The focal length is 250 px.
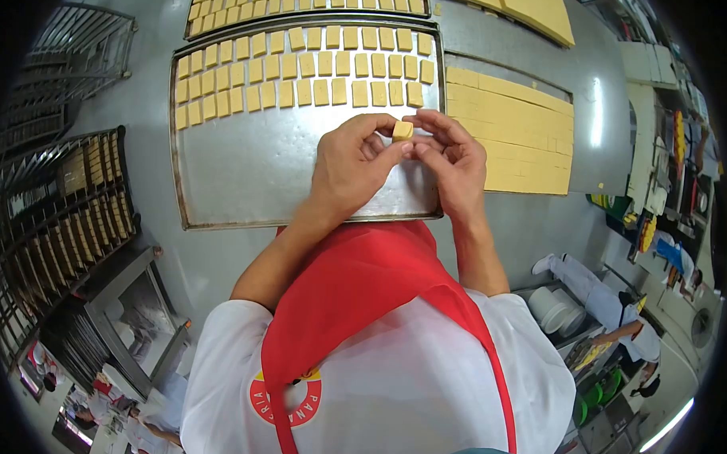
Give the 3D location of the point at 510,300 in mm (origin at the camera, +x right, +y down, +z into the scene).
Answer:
(235, 114, 325)

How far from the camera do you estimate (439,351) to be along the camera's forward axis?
0.636 feet

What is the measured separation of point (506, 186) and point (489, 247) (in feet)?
0.967

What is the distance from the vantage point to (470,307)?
27.0cm

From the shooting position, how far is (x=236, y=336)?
22.6cm

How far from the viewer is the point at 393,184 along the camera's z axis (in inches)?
14.68

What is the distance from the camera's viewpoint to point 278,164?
0.342 metres

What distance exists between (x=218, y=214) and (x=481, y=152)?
0.395m

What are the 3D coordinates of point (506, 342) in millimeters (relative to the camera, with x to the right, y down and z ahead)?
(161, 126, 218)

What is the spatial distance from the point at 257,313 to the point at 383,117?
0.930 ft

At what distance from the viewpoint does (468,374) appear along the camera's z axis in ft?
0.568

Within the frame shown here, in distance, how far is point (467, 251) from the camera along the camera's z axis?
332mm

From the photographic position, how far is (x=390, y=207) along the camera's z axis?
0.385m

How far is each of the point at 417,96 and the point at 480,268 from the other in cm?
27.0

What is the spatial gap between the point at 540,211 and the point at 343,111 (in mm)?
1662

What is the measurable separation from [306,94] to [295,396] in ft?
1.166

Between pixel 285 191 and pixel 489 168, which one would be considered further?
pixel 489 168

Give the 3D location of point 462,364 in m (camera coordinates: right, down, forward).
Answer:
(0.090, 0.122, 0.182)

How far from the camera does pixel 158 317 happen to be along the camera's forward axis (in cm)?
123.7
